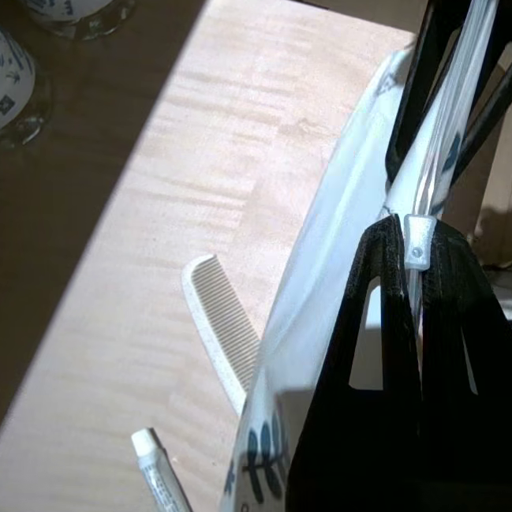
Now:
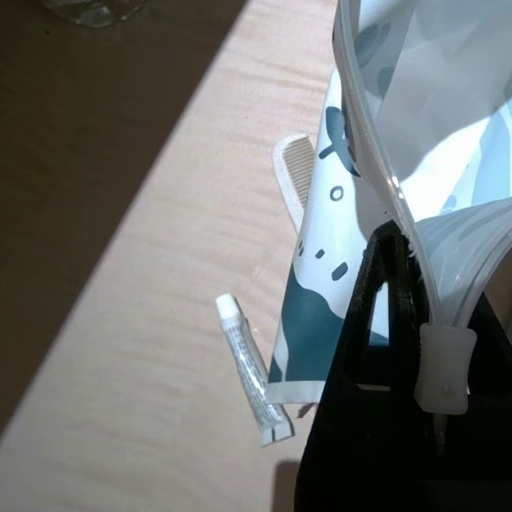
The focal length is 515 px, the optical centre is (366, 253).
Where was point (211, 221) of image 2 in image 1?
[124, 350]
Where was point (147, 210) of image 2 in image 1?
[59, 343]
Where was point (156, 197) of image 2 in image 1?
[68, 329]
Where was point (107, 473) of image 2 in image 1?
out of view
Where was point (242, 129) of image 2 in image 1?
[150, 252]
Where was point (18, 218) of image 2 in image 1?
out of view
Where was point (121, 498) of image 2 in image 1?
out of view
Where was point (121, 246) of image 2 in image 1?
[36, 383]
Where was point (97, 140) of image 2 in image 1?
[4, 273]
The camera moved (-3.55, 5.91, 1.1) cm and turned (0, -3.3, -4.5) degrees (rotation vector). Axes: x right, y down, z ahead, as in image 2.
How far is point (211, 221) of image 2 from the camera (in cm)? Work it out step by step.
Same point in image 1: (124, 350)
Lens distortion: small
Without the rotation = (124, 350) rotated by (0, 3.3, 4.5) degrees = (153, 330)
Parallax in y = 330 - 221 = 109 px
Pixels from centre = 330 - 253 = 77 px
Depth = (focal length × move down - pixels from centre × move ahead) / parallax = (515 × 5.91 - 77 × 1.1) / 109 = (3043.65 - 84.7) / 109 = 2958.95 / 109 = 27.1 cm
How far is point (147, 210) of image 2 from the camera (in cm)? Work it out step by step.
Same point in image 1: (59, 343)
Lens distortion: small
Without the rotation = (59, 343) rotated by (0, 3.3, 4.5) degrees = (92, 318)
Parallax in y = 318 - 210 = 108 px
Pixels from centre = 318 - 253 = 65 px
Depth = (focal length × move down - pixels from centre × move ahead) / parallax = (515 × 5.91 - 65 × 1.1) / 108 = (3043.65 - 71.5) / 108 = 2972.15 / 108 = 27.5 cm
